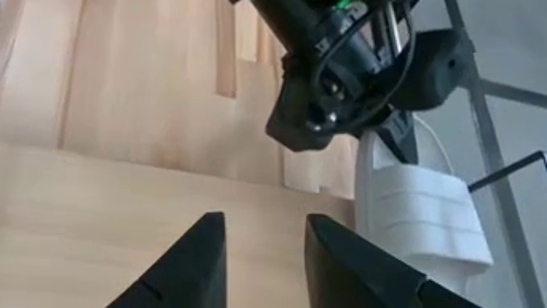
Operator: Where's the pale grey slide relative to the claw, left or right?
Robot: right
Operator: How far is it, along the gripper's heading, from the fingertips to the pale grey slide in m? Round it.
Robot: 0.25
